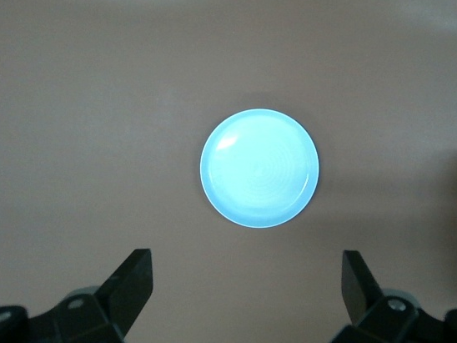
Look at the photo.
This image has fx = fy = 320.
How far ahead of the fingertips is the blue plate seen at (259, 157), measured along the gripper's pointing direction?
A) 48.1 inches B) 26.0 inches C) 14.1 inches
C
